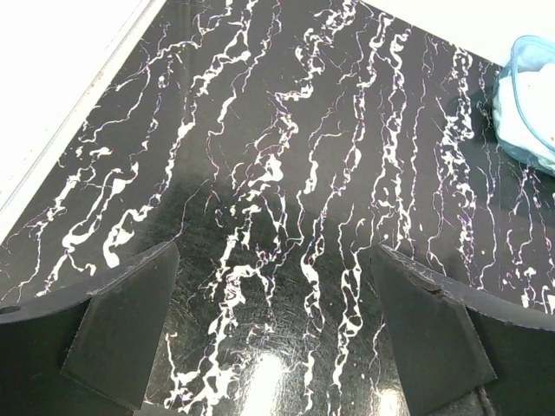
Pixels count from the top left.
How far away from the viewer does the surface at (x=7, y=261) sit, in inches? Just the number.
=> 13.0
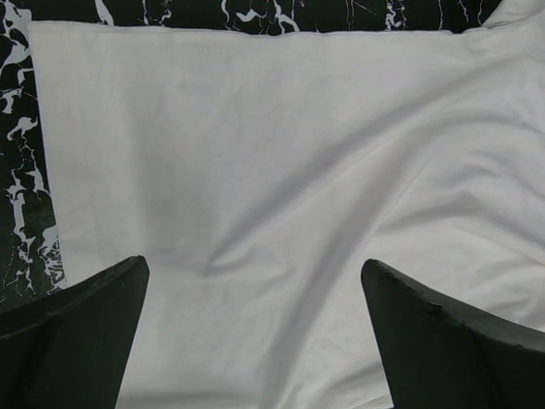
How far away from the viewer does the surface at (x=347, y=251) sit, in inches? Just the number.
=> 13.0
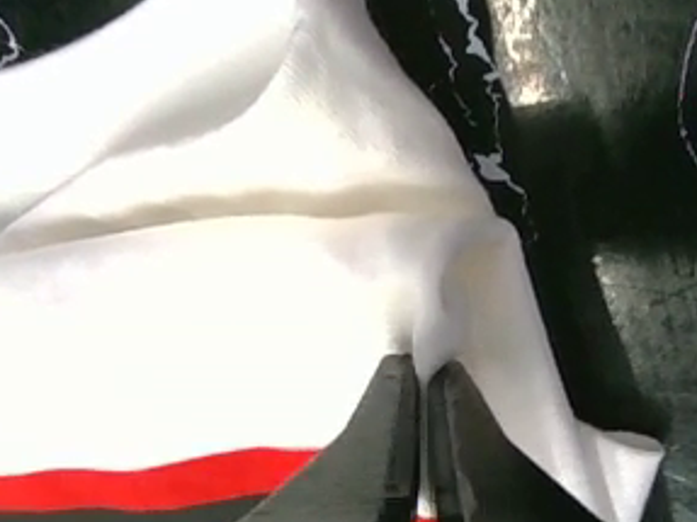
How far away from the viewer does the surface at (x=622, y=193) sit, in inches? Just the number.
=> 5.8
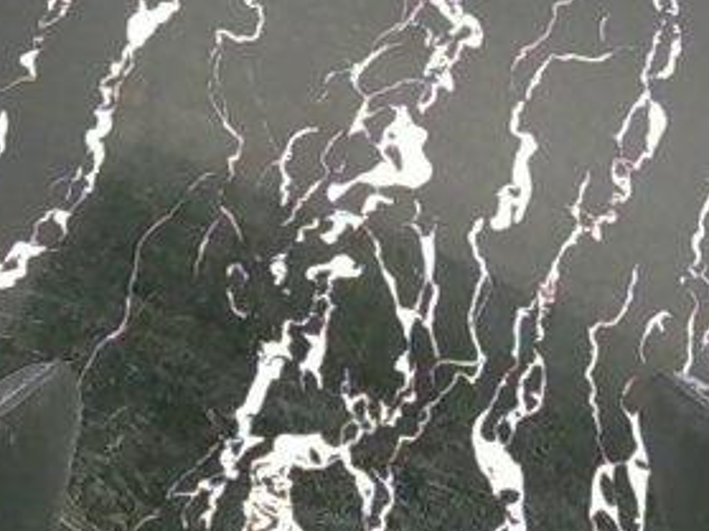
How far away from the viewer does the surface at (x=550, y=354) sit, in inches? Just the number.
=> 16.5
